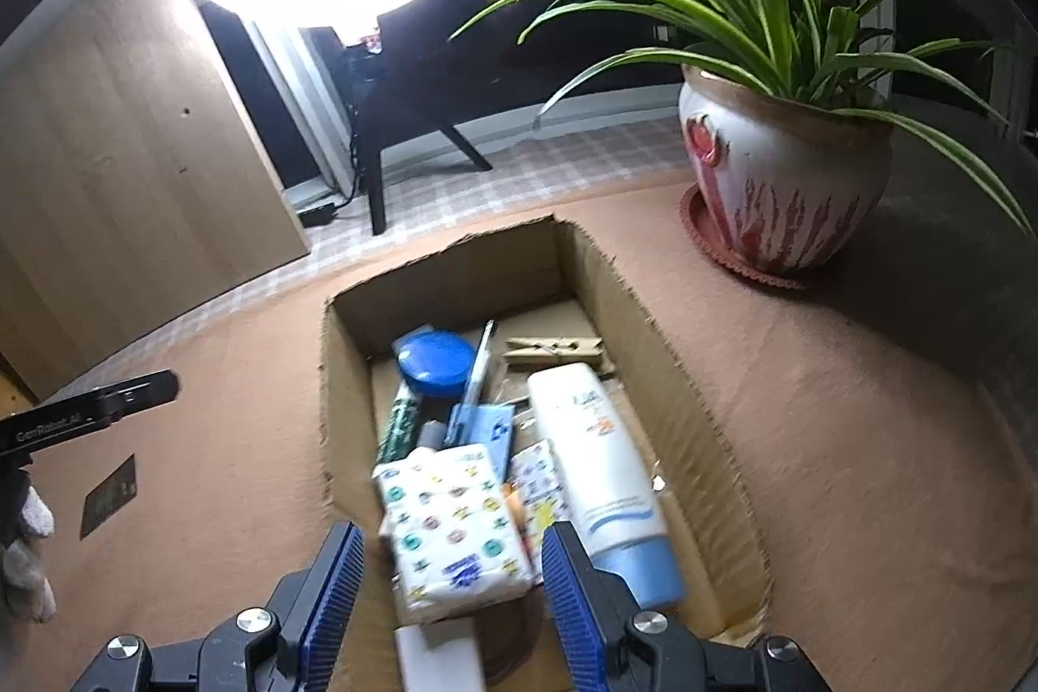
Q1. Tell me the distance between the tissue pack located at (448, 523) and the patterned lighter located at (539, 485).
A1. about 1.8 inches

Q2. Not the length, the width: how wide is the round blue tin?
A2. about 1.8 inches

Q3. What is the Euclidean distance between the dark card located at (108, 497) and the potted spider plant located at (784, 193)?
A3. about 23.7 inches

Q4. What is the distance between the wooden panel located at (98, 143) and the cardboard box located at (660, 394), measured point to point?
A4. about 22.6 inches

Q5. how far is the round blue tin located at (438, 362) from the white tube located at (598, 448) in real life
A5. about 4.4 inches

